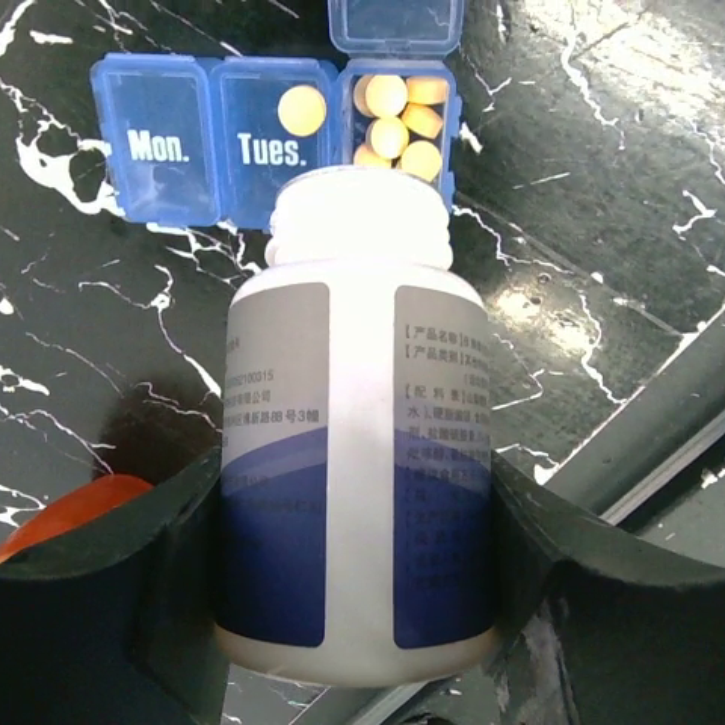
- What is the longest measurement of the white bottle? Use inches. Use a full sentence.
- In real life, the white bottle is about 3.2 in long.
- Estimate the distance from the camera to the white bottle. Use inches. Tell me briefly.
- The white bottle is at a depth of 3.4 in.
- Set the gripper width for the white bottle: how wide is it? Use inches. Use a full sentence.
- A gripper closing on the white bottle needs an opening of about 1.8 in.
